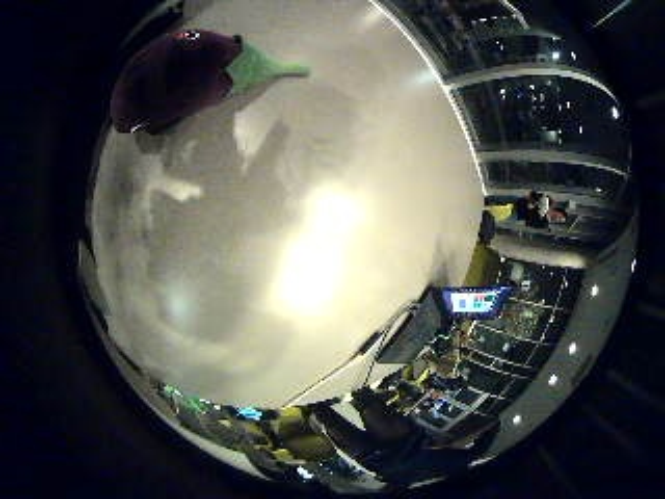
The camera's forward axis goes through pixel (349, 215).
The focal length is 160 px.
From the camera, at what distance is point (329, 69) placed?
16.6 cm

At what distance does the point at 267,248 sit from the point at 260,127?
12.8cm

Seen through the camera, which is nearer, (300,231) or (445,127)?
(300,231)

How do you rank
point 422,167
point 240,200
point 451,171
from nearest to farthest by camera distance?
point 240,200 → point 422,167 → point 451,171

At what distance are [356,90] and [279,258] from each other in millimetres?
249

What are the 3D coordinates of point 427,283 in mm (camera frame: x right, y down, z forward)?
(211, 216, 395)

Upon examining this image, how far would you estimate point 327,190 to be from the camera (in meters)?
0.19

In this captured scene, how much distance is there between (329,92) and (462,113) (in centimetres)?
224.1

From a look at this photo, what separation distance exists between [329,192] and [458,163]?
465 mm

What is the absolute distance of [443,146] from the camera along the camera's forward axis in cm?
36.8

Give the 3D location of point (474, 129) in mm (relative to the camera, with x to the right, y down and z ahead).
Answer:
(1756, -1132, 1731)

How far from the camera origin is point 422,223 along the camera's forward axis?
1.094 ft

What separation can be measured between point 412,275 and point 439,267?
165 mm

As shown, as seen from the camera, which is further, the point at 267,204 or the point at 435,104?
the point at 435,104

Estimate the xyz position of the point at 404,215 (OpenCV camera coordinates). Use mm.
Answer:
(96, 13, 287)

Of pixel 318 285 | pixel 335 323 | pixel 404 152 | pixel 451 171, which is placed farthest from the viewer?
pixel 451 171

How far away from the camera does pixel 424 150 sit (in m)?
0.31

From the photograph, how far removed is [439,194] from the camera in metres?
0.37

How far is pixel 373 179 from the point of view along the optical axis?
23.1cm

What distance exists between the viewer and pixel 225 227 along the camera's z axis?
0.412 feet

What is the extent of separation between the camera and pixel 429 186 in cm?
33.3

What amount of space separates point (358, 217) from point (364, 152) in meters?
0.09
